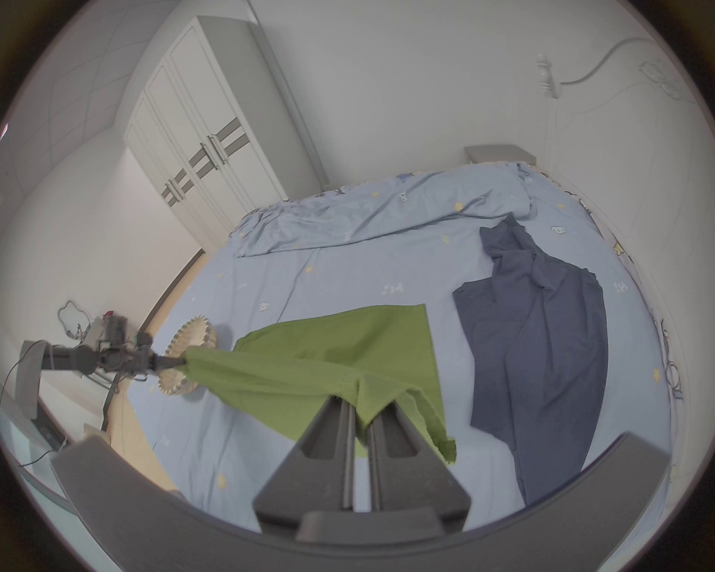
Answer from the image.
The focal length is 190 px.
The spot at (231, 293) is how far from the camera in mm? Roughly is fine. 711 mm
Camera-to-spot at (486, 197) range in mm? Roughly is fine. 515 mm
Quick check: how far is the spot at (231, 293) from the spot at (282, 170) in mm? Roughly is fine. 942 mm
distance camera the spot at (404, 267)
(Unit: mm) Roughly is fine. 502 mm
How do the spot at (393, 328) and the spot at (439, 139) compare, which is closer to the camera? the spot at (393, 328)
i need the depth for the spot at (419, 136)
(Unit: mm) Roughly is fine. 1126 mm
depth of the spot at (282, 170)
(Unit: mm) Roughly is fine. 1160 mm
